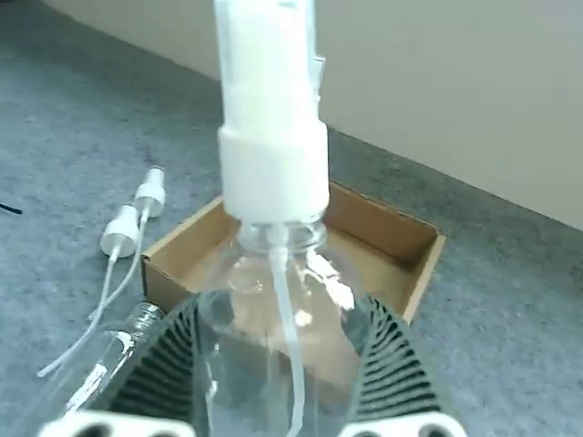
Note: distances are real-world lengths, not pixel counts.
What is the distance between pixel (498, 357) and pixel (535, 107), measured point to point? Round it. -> approximately 25cm
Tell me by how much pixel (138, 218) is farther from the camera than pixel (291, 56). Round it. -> approximately 23cm
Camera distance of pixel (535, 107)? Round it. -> approximately 40cm
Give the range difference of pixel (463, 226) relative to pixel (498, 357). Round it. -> approximately 11cm
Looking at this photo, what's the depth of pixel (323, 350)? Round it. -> approximately 10cm
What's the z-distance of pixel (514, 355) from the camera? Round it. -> approximately 29cm
